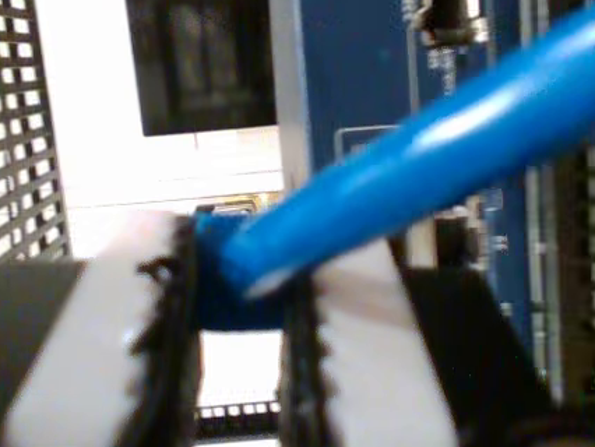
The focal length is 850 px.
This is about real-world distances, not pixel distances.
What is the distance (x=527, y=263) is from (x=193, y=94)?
2293 millimetres

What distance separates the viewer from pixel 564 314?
16.9 centimetres

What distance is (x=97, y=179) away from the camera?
8.303ft

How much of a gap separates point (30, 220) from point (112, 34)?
6.518 feet

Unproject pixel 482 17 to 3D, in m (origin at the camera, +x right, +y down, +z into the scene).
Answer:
(0.036, -0.040, 0.167)

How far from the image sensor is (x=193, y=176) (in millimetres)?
2567

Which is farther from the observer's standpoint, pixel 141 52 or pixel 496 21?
pixel 141 52

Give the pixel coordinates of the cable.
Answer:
(479, 123)

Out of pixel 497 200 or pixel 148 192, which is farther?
pixel 148 192

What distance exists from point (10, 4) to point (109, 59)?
75.77 inches

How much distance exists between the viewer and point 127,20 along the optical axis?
8.033ft

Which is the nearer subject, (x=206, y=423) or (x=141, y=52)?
(x=206, y=423)

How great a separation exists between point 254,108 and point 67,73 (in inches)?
21.08

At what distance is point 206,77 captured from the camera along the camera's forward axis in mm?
2398

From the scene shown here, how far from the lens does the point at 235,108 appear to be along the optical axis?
2.43m

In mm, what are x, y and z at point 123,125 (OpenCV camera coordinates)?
(-498, -282, 2426)

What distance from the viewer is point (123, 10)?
7.893 ft

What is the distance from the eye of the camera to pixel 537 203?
0.17 meters
